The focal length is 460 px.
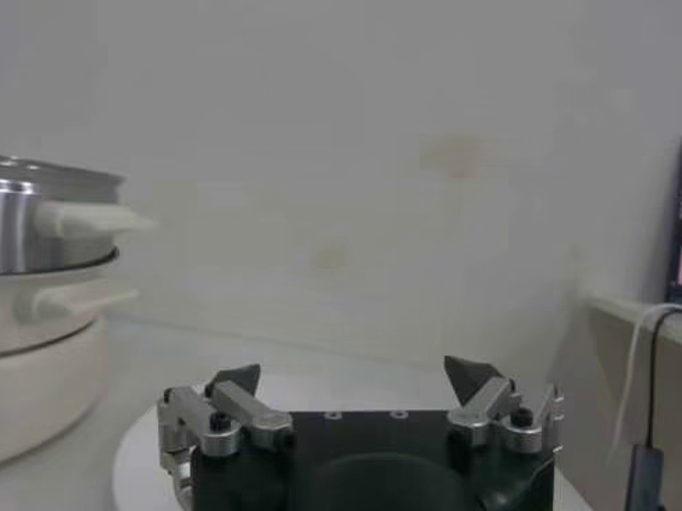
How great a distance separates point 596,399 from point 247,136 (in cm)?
68.1

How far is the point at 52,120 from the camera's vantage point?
27.00 inches

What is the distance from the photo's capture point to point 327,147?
672 mm

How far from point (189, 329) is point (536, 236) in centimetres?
54.7

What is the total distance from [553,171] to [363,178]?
28.8 centimetres

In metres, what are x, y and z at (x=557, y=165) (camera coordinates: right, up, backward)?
(0.325, 0.134, -0.692)

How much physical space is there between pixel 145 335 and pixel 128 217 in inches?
12.73

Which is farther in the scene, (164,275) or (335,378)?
(164,275)

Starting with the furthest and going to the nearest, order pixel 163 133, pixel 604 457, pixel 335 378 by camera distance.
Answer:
pixel 604 457
pixel 163 133
pixel 335 378

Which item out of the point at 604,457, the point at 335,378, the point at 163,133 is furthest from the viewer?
the point at 604,457

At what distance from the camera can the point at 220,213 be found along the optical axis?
0.674 m

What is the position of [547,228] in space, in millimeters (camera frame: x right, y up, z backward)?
(315, 41, -700)

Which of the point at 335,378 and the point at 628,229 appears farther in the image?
the point at 628,229

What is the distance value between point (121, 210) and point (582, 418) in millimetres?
733

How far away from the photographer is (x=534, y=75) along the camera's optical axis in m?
0.678

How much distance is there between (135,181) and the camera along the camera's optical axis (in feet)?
2.212

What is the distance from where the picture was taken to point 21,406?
327 millimetres

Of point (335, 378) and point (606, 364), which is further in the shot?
point (606, 364)

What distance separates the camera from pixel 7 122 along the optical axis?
2.233 feet

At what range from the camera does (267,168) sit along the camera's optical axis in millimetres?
671

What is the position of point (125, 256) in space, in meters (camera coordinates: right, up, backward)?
(-0.321, -0.001, -0.675)

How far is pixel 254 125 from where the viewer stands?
26.21 inches

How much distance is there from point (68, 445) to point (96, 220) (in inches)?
7.70
